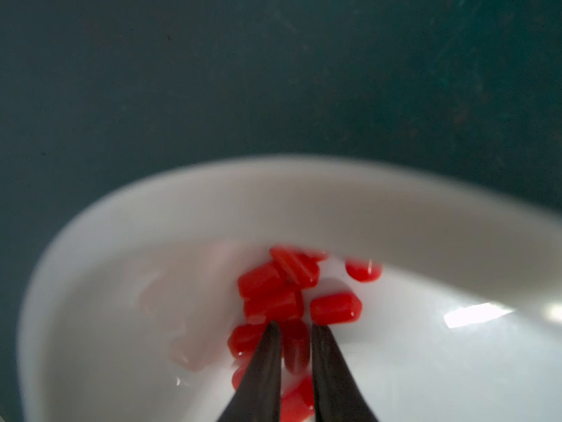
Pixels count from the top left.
[request] how far point [73, 99] from point [246, 57]
[A] 46 mm
[B] 84 mm
[C] 154 mm
[reply] B
[request] Which is further into the scene, point [75, 101] or point [181, 57]?
[A] point [75, 101]
[B] point [181, 57]
[reply] A
[request] What is the distance between the camera and point [246, 57]?
[A] 165 mm
[B] 76 mm
[reply] B
[request] I want to know how far point [73, 99] is from the camera.
[A] 222 mm
[B] 108 mm
[reply] B
[request] Kindly provide the distance between point [118, 103] and point [185, 151].
[A] 35 mm
[B] 88 mm
[C] 55 mm
[D] 22 mm
[reply] A
[request] distance camera point [135, 115]
[A] 67 mm
[B] 98 mm
[reply] B
